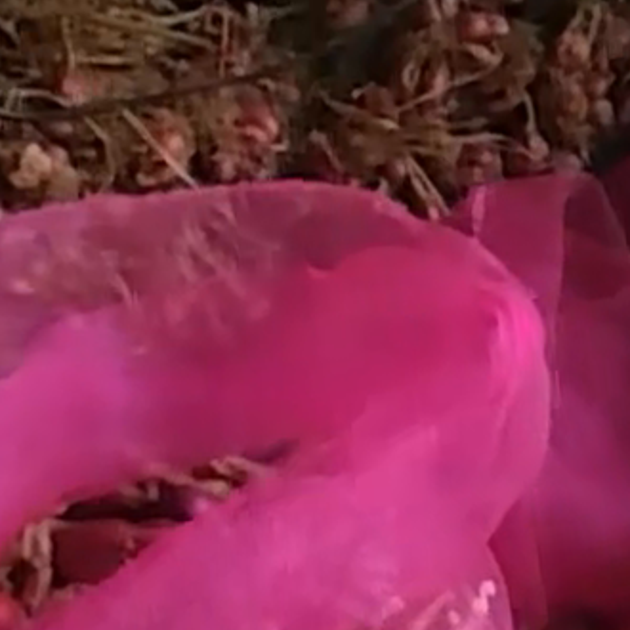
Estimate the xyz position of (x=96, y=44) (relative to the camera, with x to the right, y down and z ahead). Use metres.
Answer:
(-0.156, -0.195, 1.010)

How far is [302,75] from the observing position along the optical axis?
102.5cm

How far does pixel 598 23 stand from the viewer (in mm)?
1011

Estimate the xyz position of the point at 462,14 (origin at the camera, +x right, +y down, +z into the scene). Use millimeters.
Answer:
(108, -222, 1005)

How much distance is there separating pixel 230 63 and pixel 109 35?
0.288 ft

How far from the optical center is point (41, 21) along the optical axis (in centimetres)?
101.3

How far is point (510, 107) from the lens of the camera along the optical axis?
103.3 centimetres

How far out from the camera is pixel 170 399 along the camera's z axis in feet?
1.824

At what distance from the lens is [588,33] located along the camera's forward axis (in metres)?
1.008

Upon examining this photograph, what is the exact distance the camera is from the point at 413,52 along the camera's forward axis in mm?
1012

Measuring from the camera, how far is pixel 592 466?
2.719 ft

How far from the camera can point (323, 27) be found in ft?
3.494

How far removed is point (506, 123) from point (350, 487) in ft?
2.117

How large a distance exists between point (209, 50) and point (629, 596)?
502 mm

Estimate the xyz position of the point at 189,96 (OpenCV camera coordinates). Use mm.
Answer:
(-89, -156, 996)
